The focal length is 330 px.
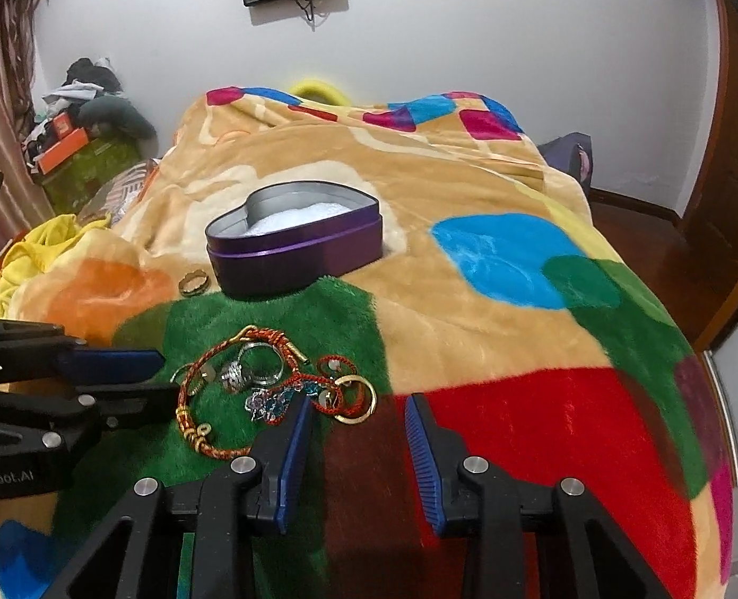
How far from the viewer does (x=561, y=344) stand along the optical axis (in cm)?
13.0

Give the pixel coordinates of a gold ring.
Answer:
(350, 420)

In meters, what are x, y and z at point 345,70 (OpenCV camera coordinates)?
(-0.084, -0.974, 1.137)

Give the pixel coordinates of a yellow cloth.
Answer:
(41, 253)

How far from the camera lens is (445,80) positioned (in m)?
1.126

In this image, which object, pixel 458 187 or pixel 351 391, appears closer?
pixel 351 391

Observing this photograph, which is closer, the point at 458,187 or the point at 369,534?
the point at 369,534

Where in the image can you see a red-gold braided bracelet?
(195, 439)

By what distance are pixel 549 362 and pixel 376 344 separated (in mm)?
76

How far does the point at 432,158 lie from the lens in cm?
31.0

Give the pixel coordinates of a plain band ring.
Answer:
(193,282)

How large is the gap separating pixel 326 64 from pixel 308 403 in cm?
145.5

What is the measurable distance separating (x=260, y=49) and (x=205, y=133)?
0.928m

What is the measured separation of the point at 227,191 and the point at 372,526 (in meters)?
0.305

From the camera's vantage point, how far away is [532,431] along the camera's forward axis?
0.332 ft

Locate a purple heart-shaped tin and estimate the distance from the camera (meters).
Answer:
(296, 264), 0.165 meters

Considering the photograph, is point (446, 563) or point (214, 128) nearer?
point (446, 563)

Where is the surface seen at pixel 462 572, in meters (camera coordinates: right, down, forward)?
(0.030, 0.082, 0.071)

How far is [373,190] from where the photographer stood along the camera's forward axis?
0.264 meters

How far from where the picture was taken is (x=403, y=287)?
0.555ft

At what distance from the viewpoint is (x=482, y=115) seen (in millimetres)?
573

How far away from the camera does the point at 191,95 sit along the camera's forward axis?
3.923 ft
